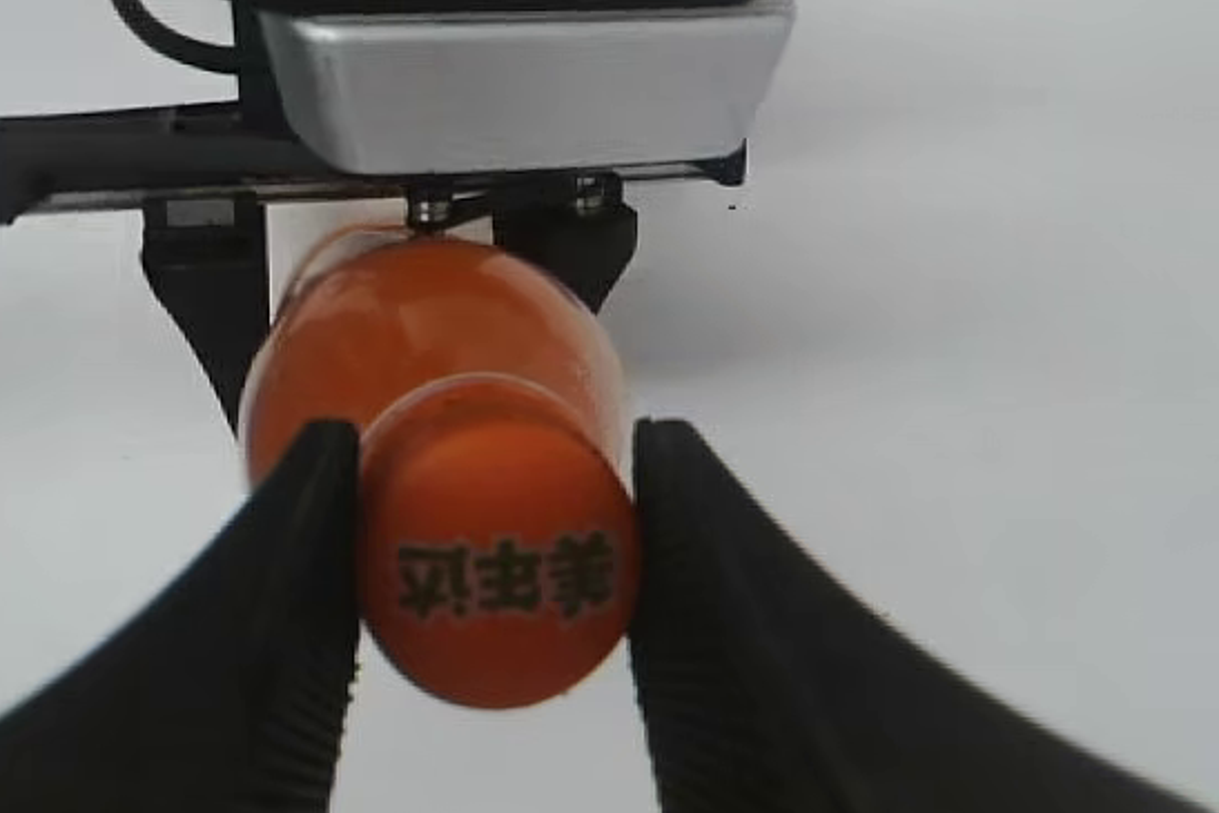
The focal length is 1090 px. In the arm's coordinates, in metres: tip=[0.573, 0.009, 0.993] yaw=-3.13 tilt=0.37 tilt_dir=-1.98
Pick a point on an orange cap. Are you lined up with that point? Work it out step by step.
Orange cap: pixel (495, 571)
Where the gripper would land: (500, 506)
Offset right in the picture ~ -0.003 m
Offset up in the picture ~ -0.002 m
Picture right, in the arm's axes = (cos(yaw), sin(yaw)) = (cos(-3.13), sin(-3.13)) = (-1.000, -0.012)
Picture up, in the arm's axes = (-sin(yaw), cos(yaw)) = (0.012, -1.000)
Move = offset right * picture right + offset up * picture up = -0.003 * (-1.000, -0.012) + (-0.002) * (0.012, -1.000) = (0.003, 0.002) m
Target = tip + move = (0.573, 0.009) + (0.003, 0.002) = (0.576, 0.011) m
Length of the move = sqrt(0.003**2 + 0.002**2) = 0.004 m
Lined up (within 0.02 m)? 0.004 < 0.02, so yes
